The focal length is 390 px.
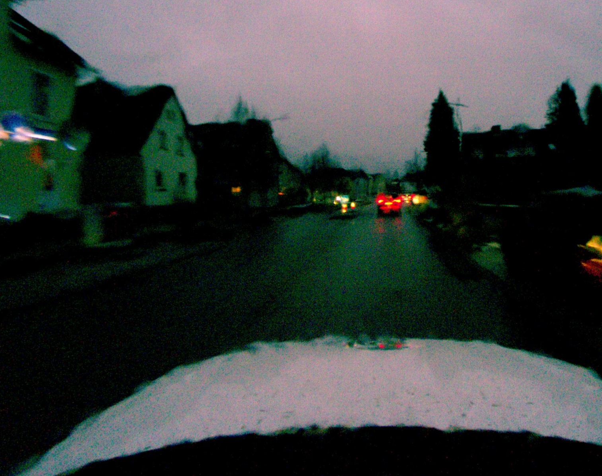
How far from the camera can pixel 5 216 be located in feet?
59.7

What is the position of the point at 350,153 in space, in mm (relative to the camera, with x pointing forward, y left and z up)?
(25458, -3476, 5638)

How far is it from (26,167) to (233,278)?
1548 centimetres

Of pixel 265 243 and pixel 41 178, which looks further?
pixel 41 178

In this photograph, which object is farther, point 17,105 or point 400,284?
point 17,105

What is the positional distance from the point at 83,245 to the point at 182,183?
18.0 m

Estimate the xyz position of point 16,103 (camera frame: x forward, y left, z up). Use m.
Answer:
(18.39, 11.84, 5.76)

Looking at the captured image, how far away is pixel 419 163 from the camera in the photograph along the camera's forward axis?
125ft

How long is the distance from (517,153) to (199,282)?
37344 mm

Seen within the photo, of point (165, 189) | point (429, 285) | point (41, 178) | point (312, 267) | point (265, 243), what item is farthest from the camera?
point (165, 189)

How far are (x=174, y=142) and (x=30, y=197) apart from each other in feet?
42.7

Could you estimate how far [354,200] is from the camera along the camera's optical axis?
32.2m

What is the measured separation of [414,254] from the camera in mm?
9300

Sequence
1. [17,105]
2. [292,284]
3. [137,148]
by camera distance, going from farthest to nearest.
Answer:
[137,148], [17,105], [292,284]

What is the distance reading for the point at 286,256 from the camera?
1021cm

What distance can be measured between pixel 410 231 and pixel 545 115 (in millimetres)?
41845

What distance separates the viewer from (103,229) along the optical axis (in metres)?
13.6

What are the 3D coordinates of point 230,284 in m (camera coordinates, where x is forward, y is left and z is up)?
(7.53, 1.19, -0.81)

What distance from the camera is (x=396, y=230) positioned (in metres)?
15.5

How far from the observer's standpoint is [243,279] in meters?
7.92

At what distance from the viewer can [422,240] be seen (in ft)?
39.3

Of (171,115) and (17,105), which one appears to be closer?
(17,105)

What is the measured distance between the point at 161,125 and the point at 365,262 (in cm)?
2475
